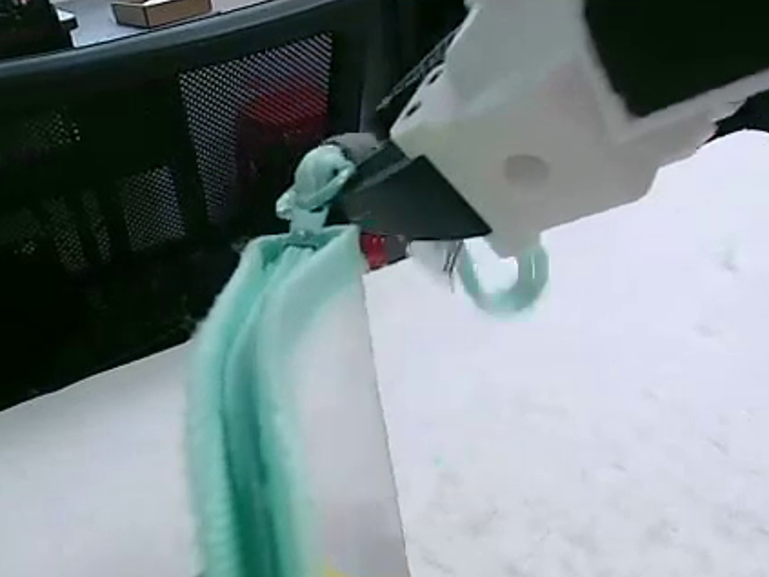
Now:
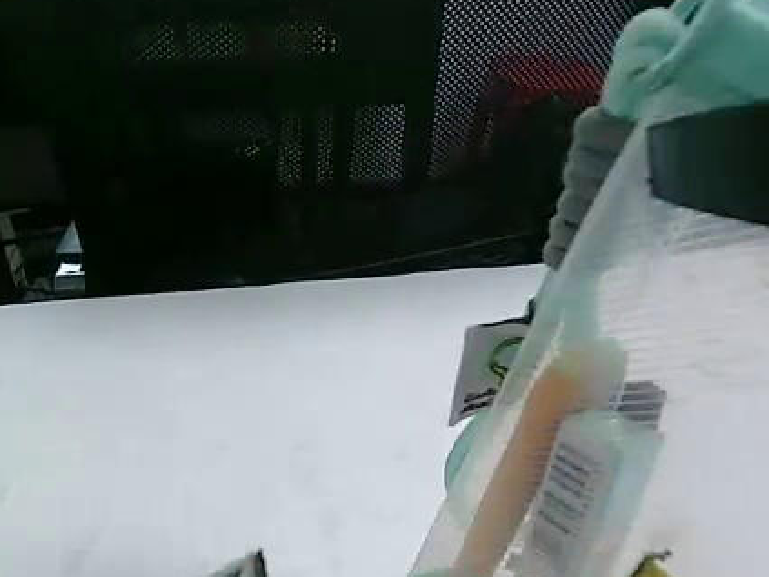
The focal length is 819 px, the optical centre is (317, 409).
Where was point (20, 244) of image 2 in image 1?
out of view
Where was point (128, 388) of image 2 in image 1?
out of view
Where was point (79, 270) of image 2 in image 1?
out of view
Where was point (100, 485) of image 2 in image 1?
out of view
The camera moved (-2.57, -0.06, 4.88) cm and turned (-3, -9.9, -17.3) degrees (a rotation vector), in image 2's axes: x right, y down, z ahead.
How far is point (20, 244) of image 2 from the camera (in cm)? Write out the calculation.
In image 1: out of view, so can't triangulate
Depth ≈ 151.5 cm
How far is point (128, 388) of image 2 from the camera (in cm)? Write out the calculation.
In image 1: out of view, so can't triangulate
Depth ≈ 41.5 cm
